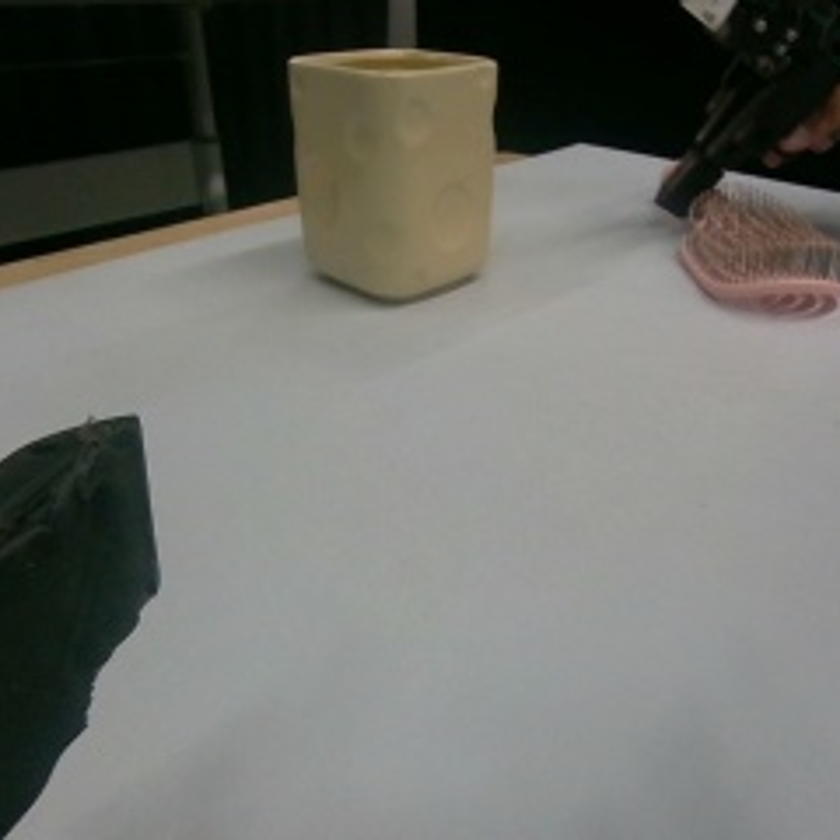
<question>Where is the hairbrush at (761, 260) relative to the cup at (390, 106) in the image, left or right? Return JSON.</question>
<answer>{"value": "right"}</answer>
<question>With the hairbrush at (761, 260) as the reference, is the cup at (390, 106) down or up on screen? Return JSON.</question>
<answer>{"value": "up"}</answer>
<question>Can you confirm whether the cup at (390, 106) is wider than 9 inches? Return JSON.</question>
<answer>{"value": false}</answer>
